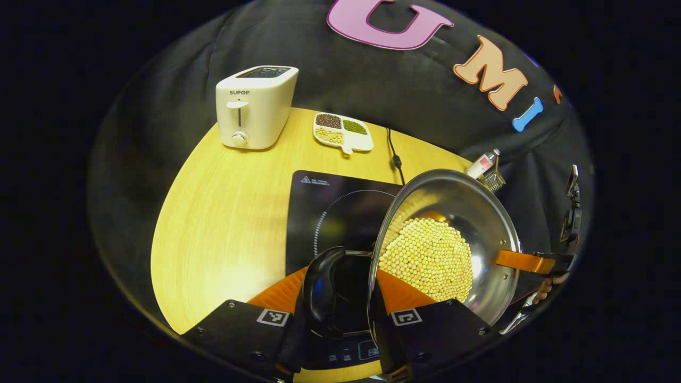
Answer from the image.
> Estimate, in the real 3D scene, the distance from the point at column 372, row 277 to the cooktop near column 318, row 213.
12.4 centimeters.
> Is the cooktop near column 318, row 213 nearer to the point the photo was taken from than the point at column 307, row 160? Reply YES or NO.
YES.
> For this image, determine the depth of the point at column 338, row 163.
34.1 centimeters.
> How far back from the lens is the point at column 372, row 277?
10.7 centimeters.
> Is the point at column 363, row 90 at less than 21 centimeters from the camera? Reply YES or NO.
NO.
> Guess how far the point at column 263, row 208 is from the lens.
23.1 centimeters.
